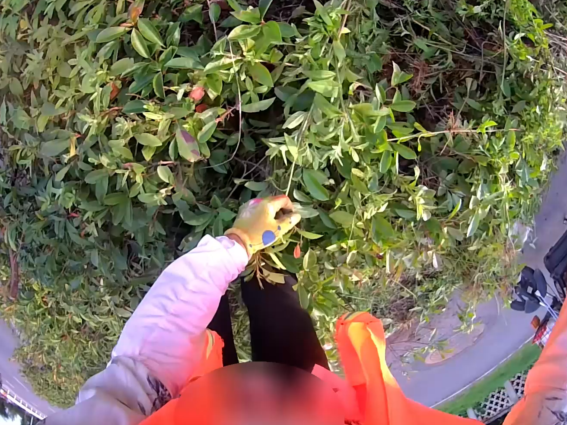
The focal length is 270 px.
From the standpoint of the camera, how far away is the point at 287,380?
0.255 m

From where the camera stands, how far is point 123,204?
16.81 inches

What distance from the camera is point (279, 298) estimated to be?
510 millimetres

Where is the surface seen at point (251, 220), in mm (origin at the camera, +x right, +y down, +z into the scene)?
(-51, 13, 417)

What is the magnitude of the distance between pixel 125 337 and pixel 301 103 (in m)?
0.452

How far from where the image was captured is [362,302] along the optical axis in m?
1.124

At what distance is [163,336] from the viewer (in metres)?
0.268

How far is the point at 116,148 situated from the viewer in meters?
0.349

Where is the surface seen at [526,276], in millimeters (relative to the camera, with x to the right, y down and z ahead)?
(1683, 459, 1221)

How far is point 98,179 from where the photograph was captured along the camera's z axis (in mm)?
382

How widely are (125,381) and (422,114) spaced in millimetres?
972

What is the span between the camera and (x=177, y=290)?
1.054ft

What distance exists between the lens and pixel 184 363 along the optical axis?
27.7 centimetres

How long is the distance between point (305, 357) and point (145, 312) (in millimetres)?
335

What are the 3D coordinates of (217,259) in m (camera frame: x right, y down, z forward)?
(-0.096, 0.067, 0.369)
